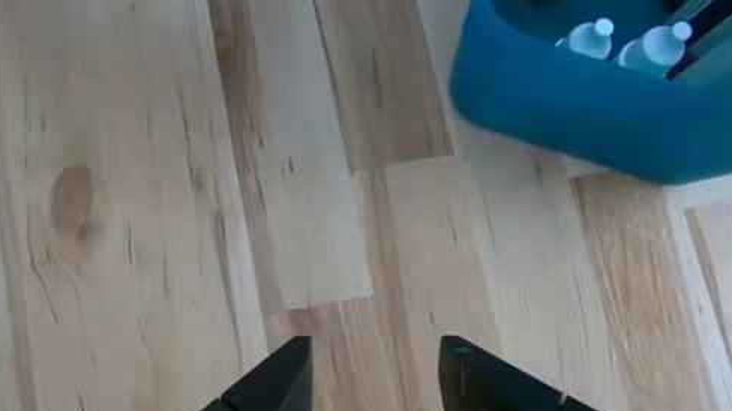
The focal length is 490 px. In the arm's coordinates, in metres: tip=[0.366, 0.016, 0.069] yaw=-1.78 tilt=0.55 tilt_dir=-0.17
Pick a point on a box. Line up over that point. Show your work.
Box: at (597, 104)
Going straight down, the gripper lands at: (368, 358)
Gap right in the picture ≈ 0.073 m
Gap up in the picture ≈ 0.081 m
Picture right, in the arm's axes = (cos(yaw), sin(yaw)) = (cos(-1.78), sin(-1.78)) = (-0.208, -0.978)
Picture up, in the arm's axes = (-sin(yaw), cos(yaw)) = (0.978, -0.208)
Move = gap right × picture right + gap up × picture up = 0.073 × (-0.208, -0.978) + 0.081 × (0.978, -0.208) = (0.064, -0.088) m
New position = tip + move = (0.366, 0.016) + (0.064, -0.088) = (0.430, -0.072) m
Length of the move = √(0.064² + (-0.088)²) = 0.109 m
Lined up before the move (within 0.02 m)? 0.109 ≥ 0.02, so no
